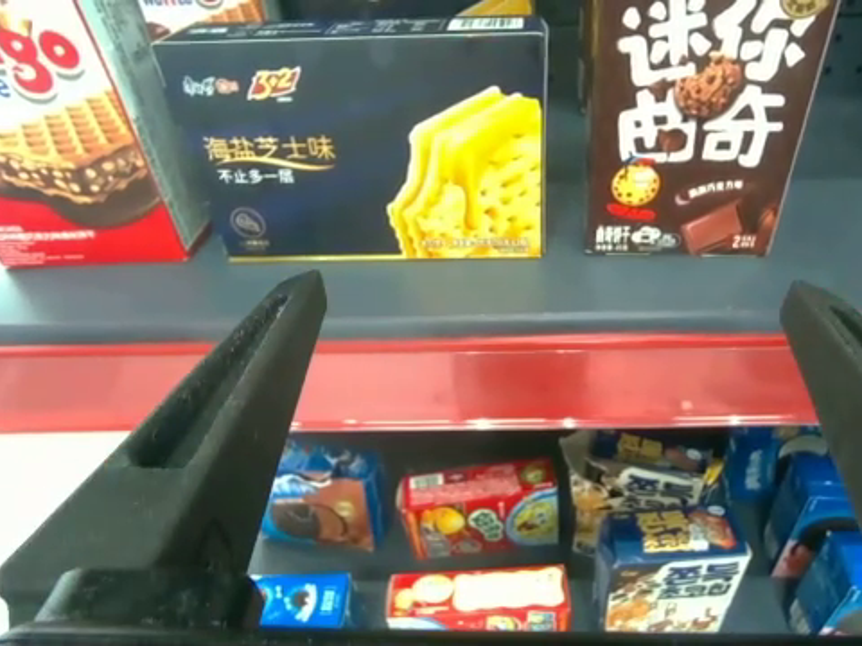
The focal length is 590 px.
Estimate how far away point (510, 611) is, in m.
0.461
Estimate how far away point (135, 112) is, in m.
0.259
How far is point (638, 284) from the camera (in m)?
0.277
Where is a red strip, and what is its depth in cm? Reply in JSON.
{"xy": [525, 375], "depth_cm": 25.5}
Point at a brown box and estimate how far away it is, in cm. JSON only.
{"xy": [706, 124], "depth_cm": 25.1}
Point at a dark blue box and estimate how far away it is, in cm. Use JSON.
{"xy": [354, 133], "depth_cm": 25.4}
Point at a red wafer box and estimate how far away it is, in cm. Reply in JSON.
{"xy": [49, 124], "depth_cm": 25.5}
